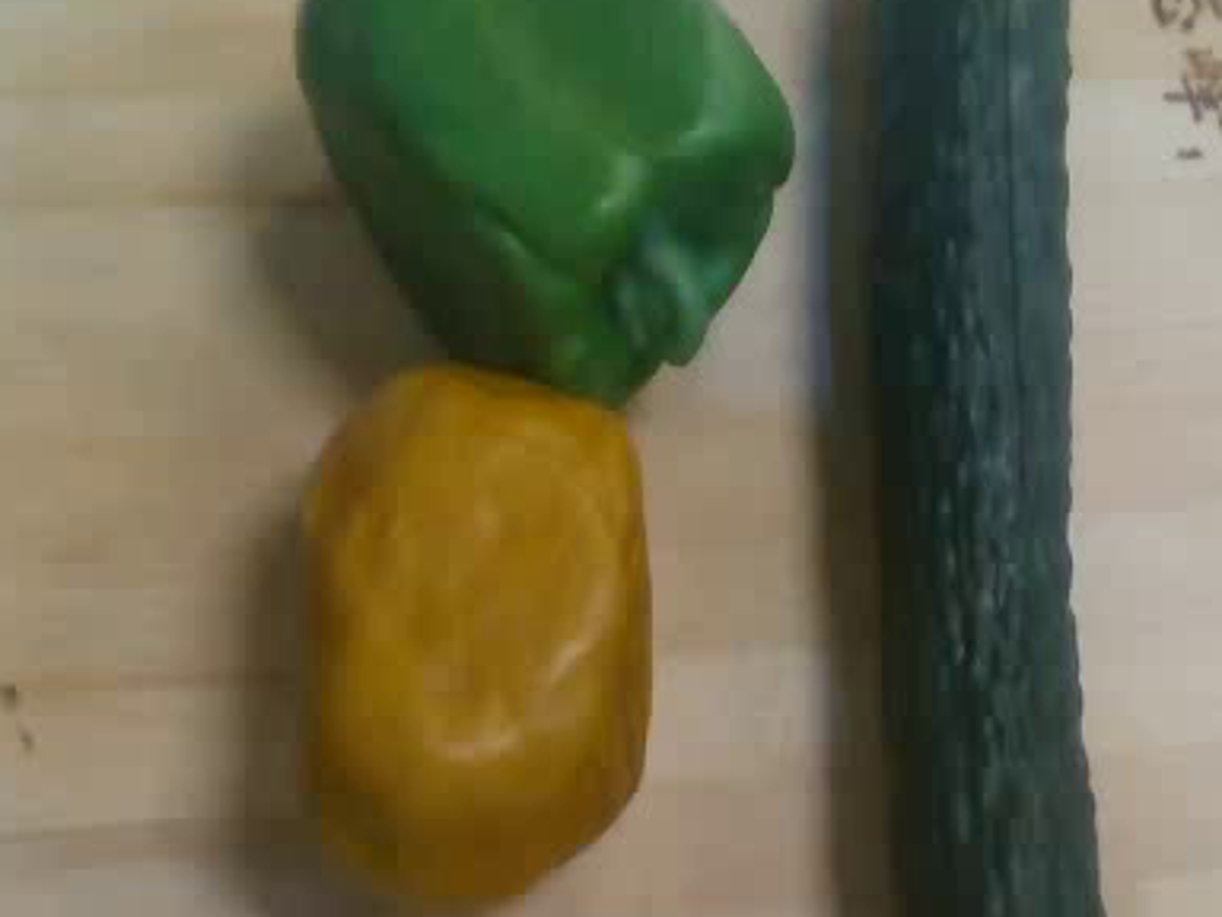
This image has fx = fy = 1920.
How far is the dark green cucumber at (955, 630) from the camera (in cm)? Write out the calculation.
Real size ≈ 3.1 cm
Edge pixels: (884, 633), (1072, 627)
Size in pixels = √((1072 - 884)² + (633 - 627)²) = 188 px
Depth = focal length · real size / size in pixels = 1920 · 3.1 / 188 = 31.7 cm
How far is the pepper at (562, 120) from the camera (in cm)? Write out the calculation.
Real size ≈ 7.0 cm
Edge pixels: (373, 234), (731, 20)
Size in pixels = √((731 - 373)² + (234 - 20)²) = 417 px
Depth = focal length · real size / size in pixels = 1920 · 7.0 / 417 = 32.2 cm
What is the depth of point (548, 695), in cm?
28.8
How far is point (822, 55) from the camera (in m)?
0.389
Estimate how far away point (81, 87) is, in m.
0.363
